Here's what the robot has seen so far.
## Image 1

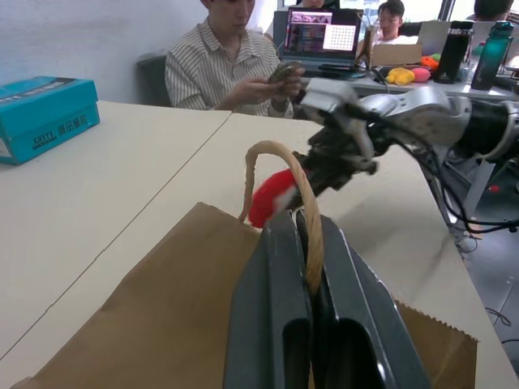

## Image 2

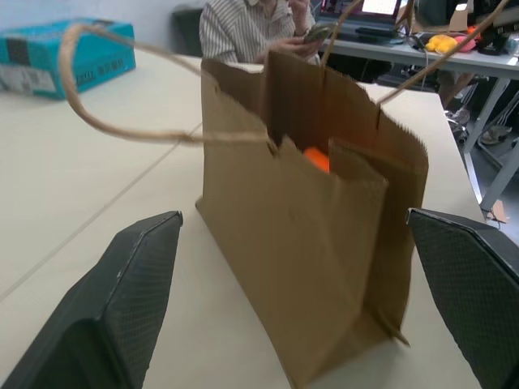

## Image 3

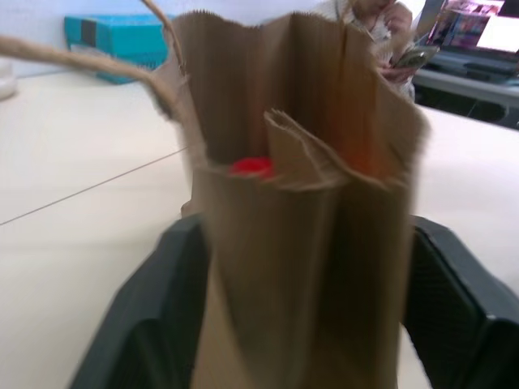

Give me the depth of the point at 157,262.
69mm.
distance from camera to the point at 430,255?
68mm.
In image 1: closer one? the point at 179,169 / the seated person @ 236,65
The point at 179,169.
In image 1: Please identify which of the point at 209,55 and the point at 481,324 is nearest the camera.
The point at 481,324.
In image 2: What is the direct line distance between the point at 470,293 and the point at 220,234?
234mm.
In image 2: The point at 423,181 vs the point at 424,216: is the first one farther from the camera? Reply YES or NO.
YES.
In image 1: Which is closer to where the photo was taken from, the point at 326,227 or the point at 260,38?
The point at 326,227.
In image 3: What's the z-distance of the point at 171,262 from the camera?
69mm.
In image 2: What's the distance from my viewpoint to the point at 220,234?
289mm.
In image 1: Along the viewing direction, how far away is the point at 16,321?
293mm.
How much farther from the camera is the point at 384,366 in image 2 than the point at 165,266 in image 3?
159mm.
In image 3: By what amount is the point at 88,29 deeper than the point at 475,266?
449mm.
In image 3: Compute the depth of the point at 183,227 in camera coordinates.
81mm.
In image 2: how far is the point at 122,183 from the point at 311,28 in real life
848mm.
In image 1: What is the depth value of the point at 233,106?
965mm.
